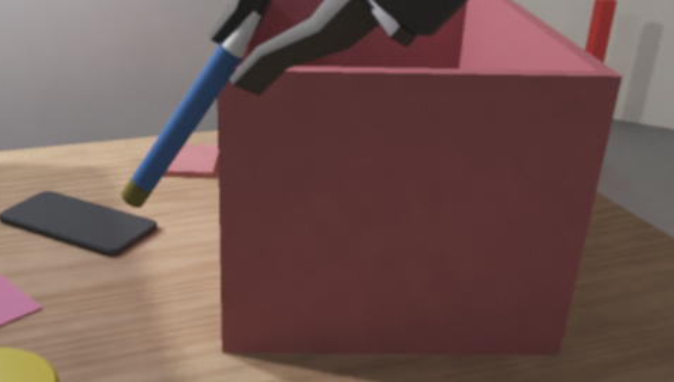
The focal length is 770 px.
Query: Which has the larger distance to the camera, the marker seen at [190, 113] or point [44, 222]? Reply in plain English.
Result: Probably point [44, 222].
Query: Determine whether point [289, 340] is positioned at a distance of less than 30 centimeters from the camera. (Y/N)
Result: N
Query: Distance of point [211, 121] from the lens? Reply in plain English.
Result: About 118.1 centimeters from the camera.
Query: Estimate depth: point [483, 66]. Reply in plain English.
Result: It's roughly 78.8 centimeters from the lens.
Query: Tell me the distance between the camera and point [190, 146]. Reply in plain English.
Result: Around 93.9 centimeters.
Query: Where along the depth axis is point [475, 150], counting from the camera? Reply in plain English.
Result: Depth: 52.7 centimeters.
Query: Could you check if point [21, 356] is closer to the camera than 70 centimeters? (Y/N)
Result: Y
